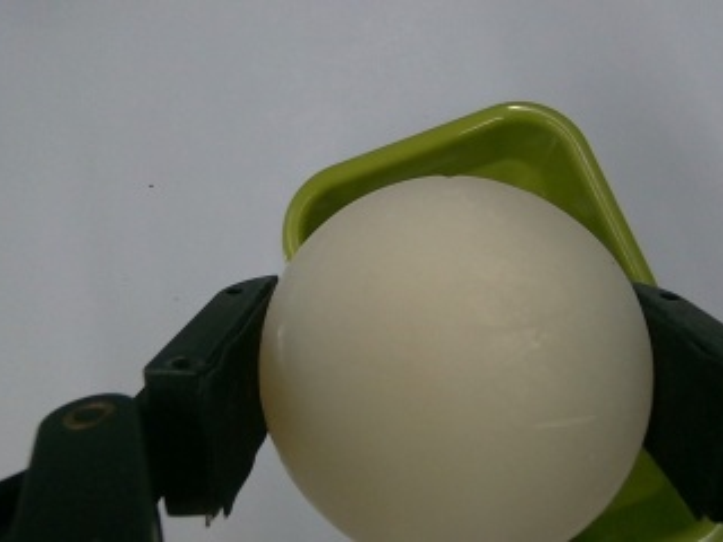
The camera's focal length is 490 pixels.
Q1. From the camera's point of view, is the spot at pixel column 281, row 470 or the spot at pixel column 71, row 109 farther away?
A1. The spot at pixel column 71, row 109.

